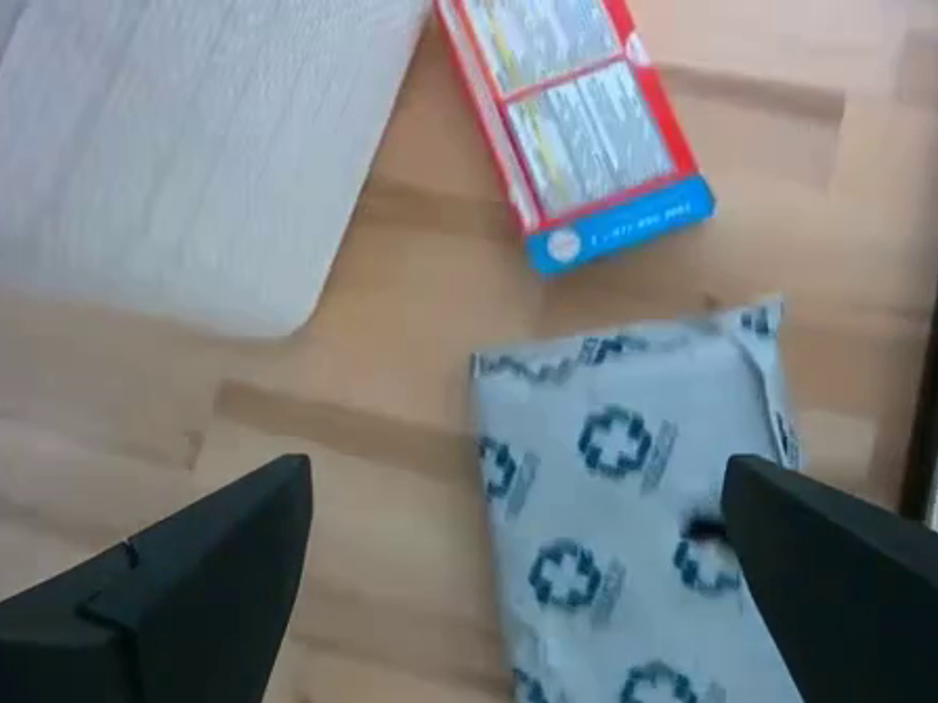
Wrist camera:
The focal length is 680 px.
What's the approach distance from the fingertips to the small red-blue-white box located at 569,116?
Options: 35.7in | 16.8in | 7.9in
7.9in
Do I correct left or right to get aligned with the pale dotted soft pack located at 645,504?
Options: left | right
right
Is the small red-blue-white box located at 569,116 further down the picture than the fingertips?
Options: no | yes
no
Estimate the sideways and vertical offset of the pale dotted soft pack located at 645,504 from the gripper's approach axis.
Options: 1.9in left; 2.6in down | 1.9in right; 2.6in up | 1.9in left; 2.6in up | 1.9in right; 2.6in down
1.9in right; 2.6in down
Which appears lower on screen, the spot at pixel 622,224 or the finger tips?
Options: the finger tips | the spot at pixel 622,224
the finger tips
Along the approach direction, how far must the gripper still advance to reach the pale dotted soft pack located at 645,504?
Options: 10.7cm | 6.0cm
10.7cm
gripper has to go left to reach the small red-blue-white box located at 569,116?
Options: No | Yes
No
